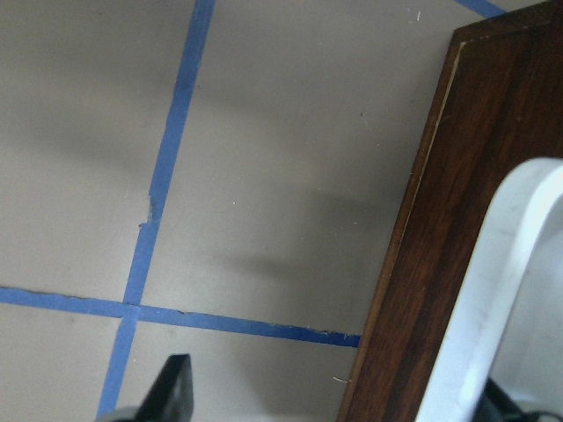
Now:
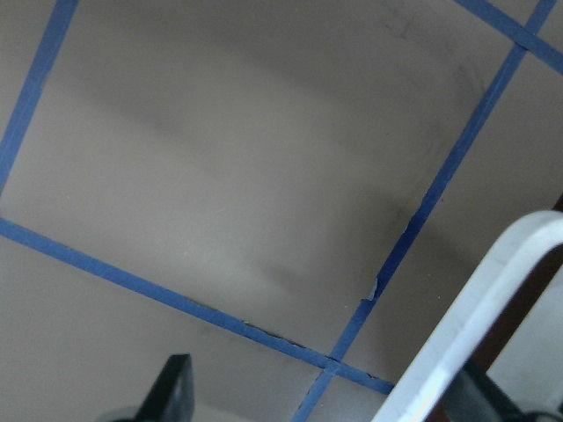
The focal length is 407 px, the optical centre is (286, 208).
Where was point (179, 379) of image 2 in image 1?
on the gripper
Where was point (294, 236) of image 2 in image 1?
[21, 164]
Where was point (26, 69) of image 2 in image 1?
out of view
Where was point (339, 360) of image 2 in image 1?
[138, 303]
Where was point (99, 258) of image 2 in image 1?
out of view
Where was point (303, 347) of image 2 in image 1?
[86, 298]
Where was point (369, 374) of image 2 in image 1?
[180, 311]
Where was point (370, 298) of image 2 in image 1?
[149, 221]
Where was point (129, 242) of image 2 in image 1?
out of view
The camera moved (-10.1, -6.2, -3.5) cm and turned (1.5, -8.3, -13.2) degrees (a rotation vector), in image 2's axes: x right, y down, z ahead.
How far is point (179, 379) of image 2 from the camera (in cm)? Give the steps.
Match in image 1: it moves with the camera, so can't triangulate
Estimated depth: about 12.8 cm
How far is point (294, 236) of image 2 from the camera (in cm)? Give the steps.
Match in image 1: (21, 164)
Lens distortion: small
With the camera's turn undone = (21, 164) rotated by (-1.5, 8.3, 13.2) degrees = (113, 129)
Parallax in x = 113 - 294 = -181 px
Pixels from centre = 113 - 286 = -173 px
Depth = (focal length * move right - pixels from centre * move ahead) / parallax = (407 * (-10.1) - (-173) * (-3.5)) / (-181) = (-4110.7 - 605.5) / (-181) = -4716.2 / (-181) = 26.1 cm
